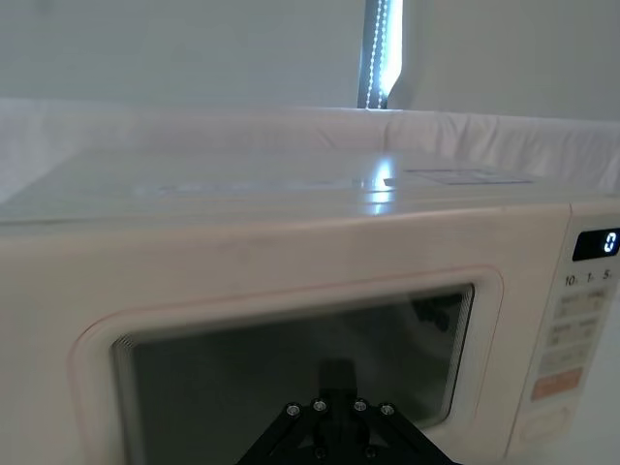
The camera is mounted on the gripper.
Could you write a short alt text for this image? A black robot gripper in front of a closed white microwave.
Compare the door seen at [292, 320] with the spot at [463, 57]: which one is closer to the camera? The door seen at [292, 320].
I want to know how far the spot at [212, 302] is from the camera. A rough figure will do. 19cm.
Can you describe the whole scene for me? A white microwave fills most of the view, with a dark window in its front and a small lit display above the buttons on its right side. Behind it are pale fabric and a plain greyish wall area, with a bright strip of light and a beaded chain near the top. A dark gripper with visible screws pokes in from the bottom edge.
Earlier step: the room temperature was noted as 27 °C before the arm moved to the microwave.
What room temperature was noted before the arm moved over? 27 °C
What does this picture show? It shows a slightly blurry close-up of a white microwave with a dark window and a control panel on the right, with part of a black gripper at the bottom.
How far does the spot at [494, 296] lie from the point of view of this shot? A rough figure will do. 27cm.
